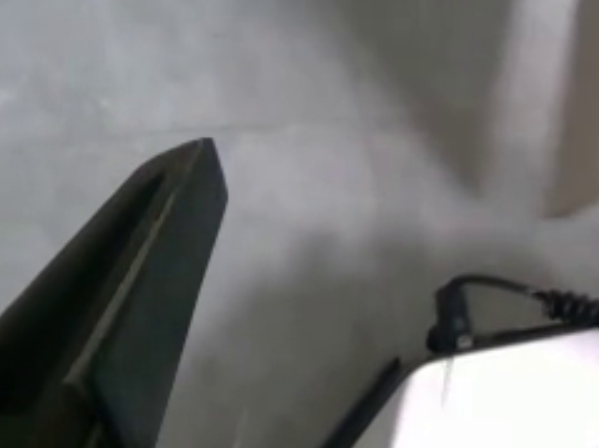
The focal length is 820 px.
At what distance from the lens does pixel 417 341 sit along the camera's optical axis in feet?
2.553

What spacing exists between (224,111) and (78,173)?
14.2 cm

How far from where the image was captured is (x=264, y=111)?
815mm

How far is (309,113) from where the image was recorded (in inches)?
32.23

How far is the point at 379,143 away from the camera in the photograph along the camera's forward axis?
32.20 inches

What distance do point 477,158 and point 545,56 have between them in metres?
0.146

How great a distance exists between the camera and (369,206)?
2.640 ft

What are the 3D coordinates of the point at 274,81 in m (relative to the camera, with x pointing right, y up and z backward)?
(-0.023, 0.141, -0.822)

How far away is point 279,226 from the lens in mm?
793

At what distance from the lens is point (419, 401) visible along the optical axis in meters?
0.520

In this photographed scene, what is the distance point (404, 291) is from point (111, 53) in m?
0.359

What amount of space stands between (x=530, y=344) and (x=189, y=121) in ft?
1.359

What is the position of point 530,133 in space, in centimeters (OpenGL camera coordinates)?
(24.2, 9.5, -83.2)

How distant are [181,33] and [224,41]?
0.133 ft

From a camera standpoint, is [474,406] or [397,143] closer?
[474,406]

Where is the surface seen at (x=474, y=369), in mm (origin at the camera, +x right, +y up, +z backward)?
(115, -96, -526)

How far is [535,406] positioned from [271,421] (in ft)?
0.986

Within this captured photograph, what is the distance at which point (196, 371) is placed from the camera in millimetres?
761

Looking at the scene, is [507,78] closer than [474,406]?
No

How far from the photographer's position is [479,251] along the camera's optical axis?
80.4cm
